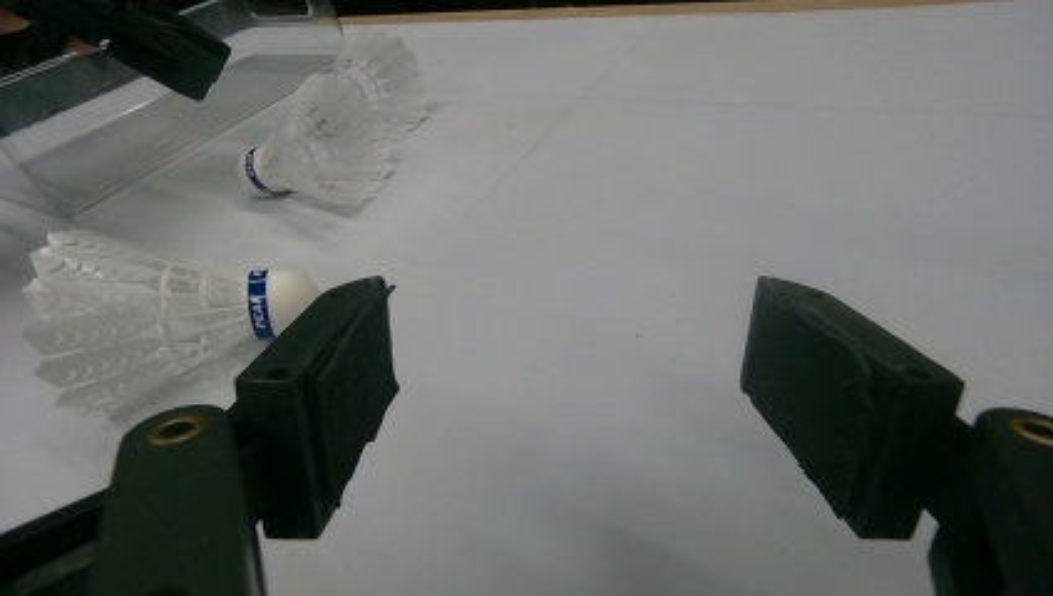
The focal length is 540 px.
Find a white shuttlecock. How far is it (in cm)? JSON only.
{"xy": [324, 155], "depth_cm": 27.3}
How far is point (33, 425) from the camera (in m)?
0.19
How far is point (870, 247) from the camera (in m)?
0.19
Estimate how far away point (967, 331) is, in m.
0.16
